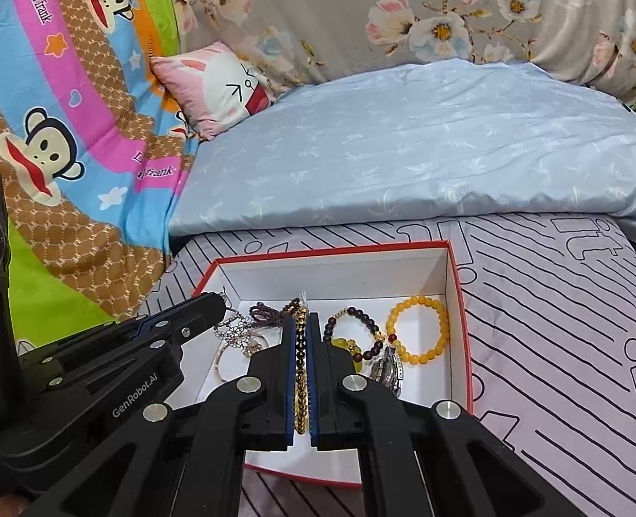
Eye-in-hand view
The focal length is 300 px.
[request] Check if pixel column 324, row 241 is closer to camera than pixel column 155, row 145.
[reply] Yes.
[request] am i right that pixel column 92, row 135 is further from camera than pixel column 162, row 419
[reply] Yes.
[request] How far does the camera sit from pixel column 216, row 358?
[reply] The range from the camera to pixel column 216, row 358 is 279mm.
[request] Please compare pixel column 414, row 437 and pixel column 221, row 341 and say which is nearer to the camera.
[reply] Depth-wise, of pixel column 414, row 437 and pixel column 221, row 341, the nearer is pixel column 414, row 437.
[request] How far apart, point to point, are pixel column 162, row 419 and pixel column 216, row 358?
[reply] The straight-line distance between pixel column 162, row 419 and pixel column 216, row 358 is 235mm.
